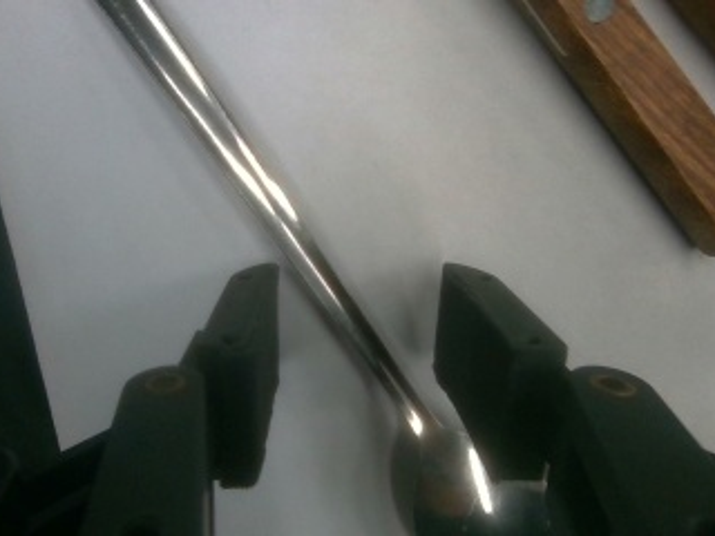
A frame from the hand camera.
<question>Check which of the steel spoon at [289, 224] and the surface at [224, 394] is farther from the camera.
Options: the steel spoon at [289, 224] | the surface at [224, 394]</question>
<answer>the steel spoon at [289, 224]</answer>
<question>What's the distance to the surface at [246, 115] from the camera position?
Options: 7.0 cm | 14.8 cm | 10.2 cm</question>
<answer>10.2 cm</answer>
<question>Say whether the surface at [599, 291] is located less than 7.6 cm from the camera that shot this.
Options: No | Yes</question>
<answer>No</answer>
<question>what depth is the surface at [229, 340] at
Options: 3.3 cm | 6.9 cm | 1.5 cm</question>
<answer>6.9 cm</answer>
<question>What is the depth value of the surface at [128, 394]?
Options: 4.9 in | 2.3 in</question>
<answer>2.3 in</answer>
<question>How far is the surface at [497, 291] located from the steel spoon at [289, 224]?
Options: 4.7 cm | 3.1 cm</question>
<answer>4.7 cm</answer>
